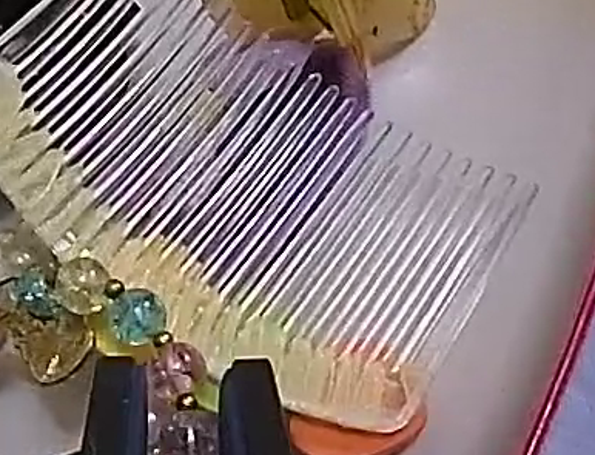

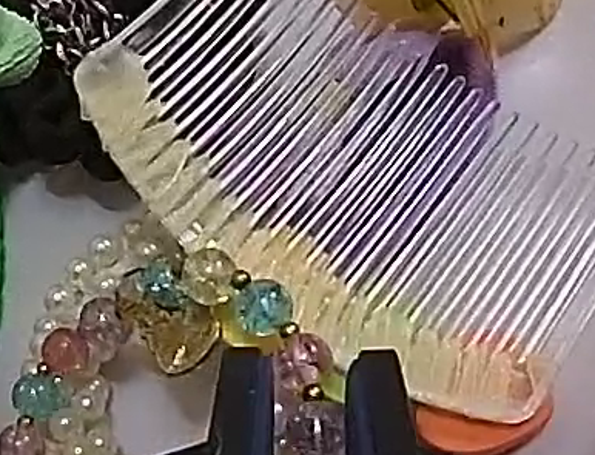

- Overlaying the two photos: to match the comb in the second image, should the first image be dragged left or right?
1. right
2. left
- 1
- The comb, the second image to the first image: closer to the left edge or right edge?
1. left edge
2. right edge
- 1
